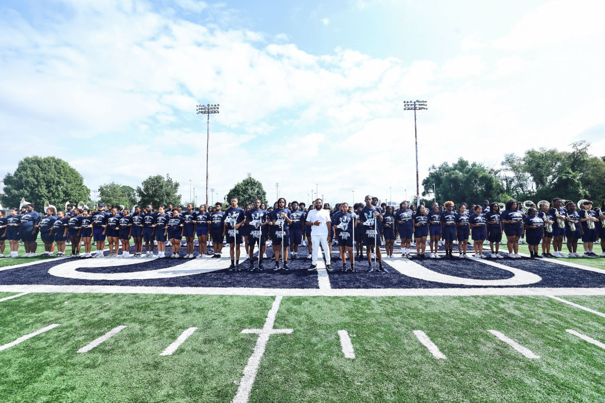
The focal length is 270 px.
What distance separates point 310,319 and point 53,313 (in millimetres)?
4321

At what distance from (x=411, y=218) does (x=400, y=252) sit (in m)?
2.20

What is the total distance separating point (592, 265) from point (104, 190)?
297ft

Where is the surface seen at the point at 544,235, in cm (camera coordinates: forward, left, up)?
(1000, -895, -126)

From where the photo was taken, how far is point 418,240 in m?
10.2

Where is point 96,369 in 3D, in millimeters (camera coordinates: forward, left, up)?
(2910, 2216, -1803)

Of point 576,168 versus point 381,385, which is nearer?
point 381,385

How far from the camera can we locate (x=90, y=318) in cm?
429

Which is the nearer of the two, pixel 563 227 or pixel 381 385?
pixel 381 385

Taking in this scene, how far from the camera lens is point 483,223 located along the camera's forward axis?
9625 mm

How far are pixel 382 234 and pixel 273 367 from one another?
341 inches

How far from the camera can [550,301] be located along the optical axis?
4.99 metres

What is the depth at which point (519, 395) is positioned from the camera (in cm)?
247

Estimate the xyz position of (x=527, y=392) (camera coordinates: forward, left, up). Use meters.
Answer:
(2.50, -2.08, -1.77)

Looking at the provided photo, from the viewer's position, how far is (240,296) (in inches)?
213

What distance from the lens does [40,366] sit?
296 cm

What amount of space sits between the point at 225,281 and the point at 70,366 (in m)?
3.74

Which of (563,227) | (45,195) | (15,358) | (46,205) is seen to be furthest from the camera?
(45,195)

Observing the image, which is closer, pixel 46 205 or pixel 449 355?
pixel 449 355

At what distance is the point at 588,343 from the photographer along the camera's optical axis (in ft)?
11.2

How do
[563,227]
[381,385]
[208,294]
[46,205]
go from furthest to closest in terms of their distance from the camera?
[46,205] > [563,227] > [208,294] > [381,385]

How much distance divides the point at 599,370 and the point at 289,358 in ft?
10.8

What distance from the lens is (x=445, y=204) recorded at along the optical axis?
10195 millimetres
